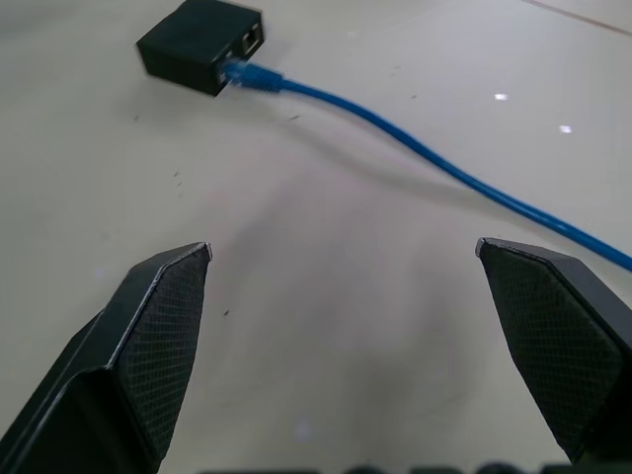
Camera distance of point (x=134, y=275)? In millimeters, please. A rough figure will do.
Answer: Roughly 76 mm.
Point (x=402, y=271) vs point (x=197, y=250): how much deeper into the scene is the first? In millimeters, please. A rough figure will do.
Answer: Roughly 40 mm.
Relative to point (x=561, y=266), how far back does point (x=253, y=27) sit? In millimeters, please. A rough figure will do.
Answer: Roughly 118 mm.
